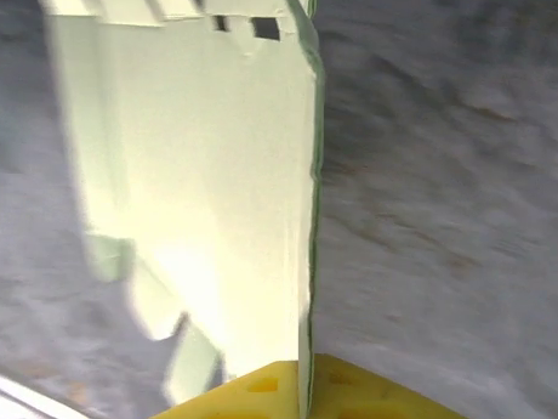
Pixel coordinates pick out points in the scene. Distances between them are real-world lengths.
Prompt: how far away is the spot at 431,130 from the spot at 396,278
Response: About 8.4 cm

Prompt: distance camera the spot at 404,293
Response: About 26.5 cm

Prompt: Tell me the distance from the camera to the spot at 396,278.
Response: About 26.6 cm

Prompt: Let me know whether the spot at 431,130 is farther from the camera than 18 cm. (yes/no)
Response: Yes

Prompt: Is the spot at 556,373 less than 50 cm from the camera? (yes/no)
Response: Yes

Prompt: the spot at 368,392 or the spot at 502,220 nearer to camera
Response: The spot at 368,392

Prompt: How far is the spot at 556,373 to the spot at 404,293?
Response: About 8.6 cm

